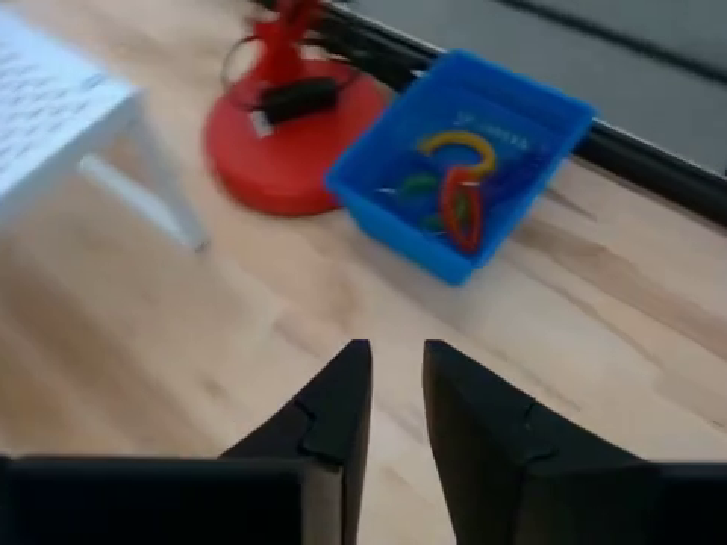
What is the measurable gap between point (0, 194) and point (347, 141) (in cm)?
22.7

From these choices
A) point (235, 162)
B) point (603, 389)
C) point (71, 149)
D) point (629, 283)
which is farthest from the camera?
point (235, 162)

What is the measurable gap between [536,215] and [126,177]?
322mm

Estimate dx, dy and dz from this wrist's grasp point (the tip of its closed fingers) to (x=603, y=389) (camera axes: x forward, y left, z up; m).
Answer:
(0.189, -0.137, -0.052)

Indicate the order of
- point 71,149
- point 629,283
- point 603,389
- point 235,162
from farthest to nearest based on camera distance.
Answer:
1. point 235,162
2. point 629,283
3. point 603,389
4. point 71,149

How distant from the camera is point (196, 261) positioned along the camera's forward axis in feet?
1.155

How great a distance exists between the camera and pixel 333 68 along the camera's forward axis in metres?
0.394

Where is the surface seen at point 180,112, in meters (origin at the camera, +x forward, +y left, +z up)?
(0.429, 0.162, 0.141)

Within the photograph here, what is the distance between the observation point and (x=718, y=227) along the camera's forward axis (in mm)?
353

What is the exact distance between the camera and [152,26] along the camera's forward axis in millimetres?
493

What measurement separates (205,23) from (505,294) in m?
0.404

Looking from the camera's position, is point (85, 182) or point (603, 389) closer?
point (603, 389)

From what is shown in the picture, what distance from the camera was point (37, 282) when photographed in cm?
34.7

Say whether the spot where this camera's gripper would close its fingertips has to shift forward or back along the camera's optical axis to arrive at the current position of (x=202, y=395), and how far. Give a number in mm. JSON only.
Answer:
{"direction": "forward", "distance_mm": 194}

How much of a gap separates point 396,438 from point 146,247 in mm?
226

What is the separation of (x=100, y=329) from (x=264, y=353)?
0.116 meters

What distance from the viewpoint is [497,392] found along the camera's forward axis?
0.255 feet

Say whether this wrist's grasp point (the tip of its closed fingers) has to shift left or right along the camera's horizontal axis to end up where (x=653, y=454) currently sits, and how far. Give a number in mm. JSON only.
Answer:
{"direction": "right", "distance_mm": 156}

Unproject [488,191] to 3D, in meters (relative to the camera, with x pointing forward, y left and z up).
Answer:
(0.351, -0.088, 0.057)

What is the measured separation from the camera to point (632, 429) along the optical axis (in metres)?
0.287

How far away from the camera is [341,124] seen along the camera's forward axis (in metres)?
0.379

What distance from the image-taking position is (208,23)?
1.618ft

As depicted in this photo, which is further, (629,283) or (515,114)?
(515,114)

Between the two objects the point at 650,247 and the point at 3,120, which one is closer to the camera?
the point at 3,120

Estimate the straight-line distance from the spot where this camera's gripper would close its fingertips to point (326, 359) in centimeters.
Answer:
20.9

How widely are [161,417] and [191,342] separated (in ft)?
0.163

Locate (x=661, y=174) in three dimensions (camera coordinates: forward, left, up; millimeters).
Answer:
(361, -216, 71)
